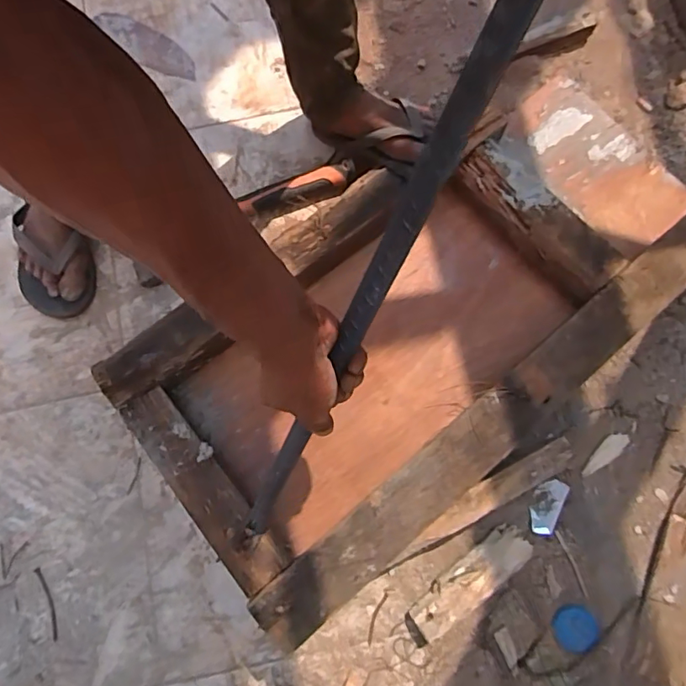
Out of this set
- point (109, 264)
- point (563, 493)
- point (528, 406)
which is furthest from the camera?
point (109, 264)

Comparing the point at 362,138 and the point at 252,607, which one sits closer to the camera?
the point at 252,607

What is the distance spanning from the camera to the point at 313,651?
669mm

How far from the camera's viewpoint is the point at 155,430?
637 millimetres

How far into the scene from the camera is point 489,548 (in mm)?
673

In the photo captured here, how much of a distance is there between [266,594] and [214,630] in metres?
0.169

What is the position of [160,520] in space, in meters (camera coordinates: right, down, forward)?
(-0.250, 0.243, 0.707)

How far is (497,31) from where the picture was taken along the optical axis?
0.256 meters

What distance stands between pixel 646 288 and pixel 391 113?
16.59 inches

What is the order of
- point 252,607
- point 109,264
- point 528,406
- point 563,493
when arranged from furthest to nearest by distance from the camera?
point 109,264, point 563,493, point 528,406, point 252,607

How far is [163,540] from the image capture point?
700mm

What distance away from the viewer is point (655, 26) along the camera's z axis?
870mm

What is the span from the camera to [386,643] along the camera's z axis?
0.667 m

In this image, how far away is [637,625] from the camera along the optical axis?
649 millimetres

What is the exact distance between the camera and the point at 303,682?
0.652m

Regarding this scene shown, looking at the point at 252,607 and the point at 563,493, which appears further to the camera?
the point at 563,493

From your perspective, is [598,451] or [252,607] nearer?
[252,607]

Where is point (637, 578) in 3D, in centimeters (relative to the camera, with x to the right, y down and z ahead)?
(38.1, 30.5, 66.8)

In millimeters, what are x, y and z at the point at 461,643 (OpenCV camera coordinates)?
(154, 391, 672)

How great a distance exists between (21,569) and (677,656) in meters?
0.842

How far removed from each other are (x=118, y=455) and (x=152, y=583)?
0.587 ft

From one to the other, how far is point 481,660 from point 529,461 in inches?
10.30

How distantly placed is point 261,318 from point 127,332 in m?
0.505
